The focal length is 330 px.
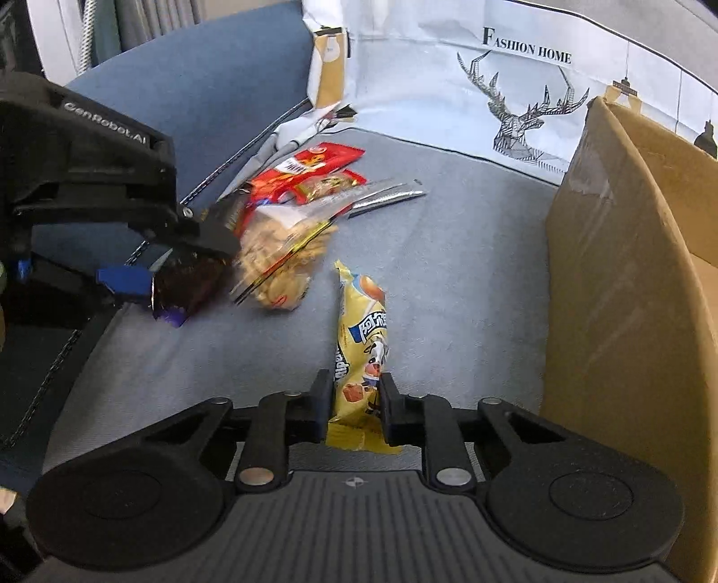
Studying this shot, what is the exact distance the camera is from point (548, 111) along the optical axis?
0.344 m

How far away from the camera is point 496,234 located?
256 millimetres

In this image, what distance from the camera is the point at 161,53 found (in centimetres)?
18.3

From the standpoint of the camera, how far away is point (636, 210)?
0.107m

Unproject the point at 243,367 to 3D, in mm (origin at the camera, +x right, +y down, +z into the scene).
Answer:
(-67, 40, 191)

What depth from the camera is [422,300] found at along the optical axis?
221 millimetres

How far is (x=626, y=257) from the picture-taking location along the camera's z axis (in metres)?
0.113

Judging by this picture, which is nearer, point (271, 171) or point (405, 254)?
point (405, 254)

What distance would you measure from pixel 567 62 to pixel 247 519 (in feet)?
1.726

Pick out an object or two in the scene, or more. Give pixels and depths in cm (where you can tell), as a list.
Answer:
- yellow snack pack (363, 341): 13.7 cm
- dark pack (186, 287)
- cardboard box (628, 291): 10.7 cm

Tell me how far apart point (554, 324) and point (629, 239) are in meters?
0.094

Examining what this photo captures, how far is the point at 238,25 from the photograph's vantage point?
25.0 cm

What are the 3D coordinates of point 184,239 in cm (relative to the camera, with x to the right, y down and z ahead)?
(-6.6, -2.4, 11.6)

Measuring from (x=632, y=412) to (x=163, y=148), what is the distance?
0.182m

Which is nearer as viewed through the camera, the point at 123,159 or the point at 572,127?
the point at 123,159

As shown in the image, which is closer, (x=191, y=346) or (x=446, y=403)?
(x=446, y=403)

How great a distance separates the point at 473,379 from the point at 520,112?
0.380m

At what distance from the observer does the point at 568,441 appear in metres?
0.062
